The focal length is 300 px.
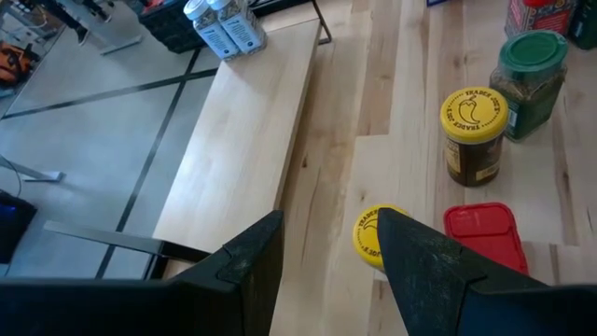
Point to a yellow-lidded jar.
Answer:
(372, 237)

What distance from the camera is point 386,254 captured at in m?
0.10

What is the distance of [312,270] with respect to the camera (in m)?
0.36

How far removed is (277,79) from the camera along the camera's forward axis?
477 mm

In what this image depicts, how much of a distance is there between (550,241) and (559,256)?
0.01 meters

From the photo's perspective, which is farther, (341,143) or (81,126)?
(81,126)

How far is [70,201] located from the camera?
246.9cm

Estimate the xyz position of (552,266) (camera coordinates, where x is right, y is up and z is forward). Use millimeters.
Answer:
(221, -84, 262)

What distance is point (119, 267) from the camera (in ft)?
5.77

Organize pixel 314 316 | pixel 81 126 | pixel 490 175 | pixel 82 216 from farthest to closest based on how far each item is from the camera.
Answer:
1. pixel 81 126
2. pixel 82 216
3. pixel 314 316
4. pixel 490 175

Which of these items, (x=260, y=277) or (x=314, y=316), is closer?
(x=260, y=277)

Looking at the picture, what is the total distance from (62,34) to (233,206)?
6074 mm

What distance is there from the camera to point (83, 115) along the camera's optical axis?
3.13m

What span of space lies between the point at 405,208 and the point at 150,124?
99.59 inches

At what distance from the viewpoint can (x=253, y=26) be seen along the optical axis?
494 mm

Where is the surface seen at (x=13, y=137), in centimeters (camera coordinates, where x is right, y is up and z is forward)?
(-355.1, 41.5, 370.7)

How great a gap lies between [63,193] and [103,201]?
0.63m

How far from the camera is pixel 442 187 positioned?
334 millimetres
